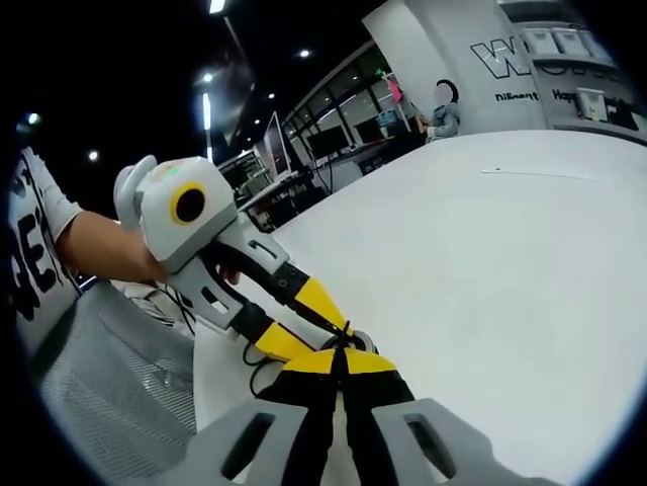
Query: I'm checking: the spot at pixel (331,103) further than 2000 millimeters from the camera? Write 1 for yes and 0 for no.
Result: 1
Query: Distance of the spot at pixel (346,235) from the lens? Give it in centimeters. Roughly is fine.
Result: Looks like 35 centimeters.
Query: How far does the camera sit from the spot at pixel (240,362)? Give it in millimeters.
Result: Roughly 185 millimeters.
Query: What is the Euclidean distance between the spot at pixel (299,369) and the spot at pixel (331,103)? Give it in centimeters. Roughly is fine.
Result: The distance is about 447 centimeters.
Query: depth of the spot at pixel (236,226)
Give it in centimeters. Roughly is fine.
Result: Somewhere near 16 centimeters.
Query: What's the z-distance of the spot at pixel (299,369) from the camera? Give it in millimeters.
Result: I'd say 79 millimeters.
